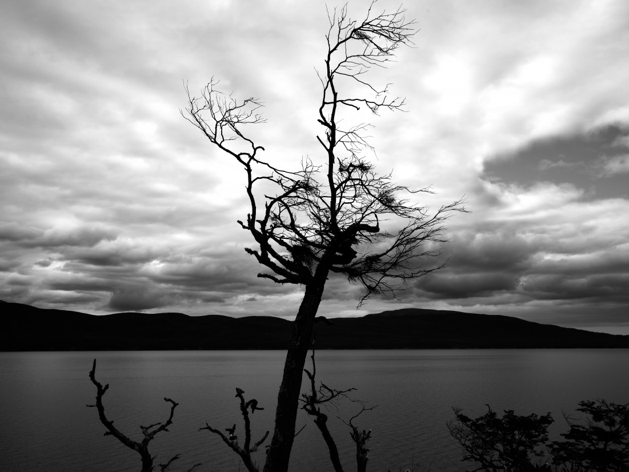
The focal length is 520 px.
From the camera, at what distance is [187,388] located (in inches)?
3151

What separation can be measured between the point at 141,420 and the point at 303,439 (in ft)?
60.6

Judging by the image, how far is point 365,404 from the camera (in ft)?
188

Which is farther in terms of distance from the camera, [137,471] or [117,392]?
[117,392]

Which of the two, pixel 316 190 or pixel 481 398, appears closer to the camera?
pixel 316 190

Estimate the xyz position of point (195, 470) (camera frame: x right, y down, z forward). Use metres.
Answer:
(-6.70, 13.25, 29.40)

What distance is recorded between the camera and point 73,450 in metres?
35.4

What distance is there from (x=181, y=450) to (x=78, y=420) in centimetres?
1928

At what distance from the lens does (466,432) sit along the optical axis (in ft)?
62.1

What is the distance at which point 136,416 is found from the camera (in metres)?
51.1

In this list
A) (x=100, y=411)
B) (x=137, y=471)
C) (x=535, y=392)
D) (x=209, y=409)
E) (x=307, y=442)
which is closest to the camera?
(x=100, y=411)

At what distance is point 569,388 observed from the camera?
3049 inches

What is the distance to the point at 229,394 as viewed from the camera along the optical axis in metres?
70.7

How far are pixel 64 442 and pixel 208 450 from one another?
38.5 ft

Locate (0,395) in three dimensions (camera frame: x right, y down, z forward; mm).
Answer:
(-42455, 21552, 71036)

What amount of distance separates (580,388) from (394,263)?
270 feet

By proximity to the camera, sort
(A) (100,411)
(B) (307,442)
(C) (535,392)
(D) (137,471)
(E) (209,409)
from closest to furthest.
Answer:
(A) (100,411)
(D) (137,471)
(B) (307,442)
(E) (209,409)
(C) (535,392)

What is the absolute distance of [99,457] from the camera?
33.0 metres

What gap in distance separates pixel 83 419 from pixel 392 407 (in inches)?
1218

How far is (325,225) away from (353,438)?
157 inches

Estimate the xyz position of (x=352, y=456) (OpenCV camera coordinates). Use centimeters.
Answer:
(242, 1387, 3258)

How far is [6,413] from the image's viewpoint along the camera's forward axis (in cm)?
5281

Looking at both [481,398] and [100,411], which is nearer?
[100,411]
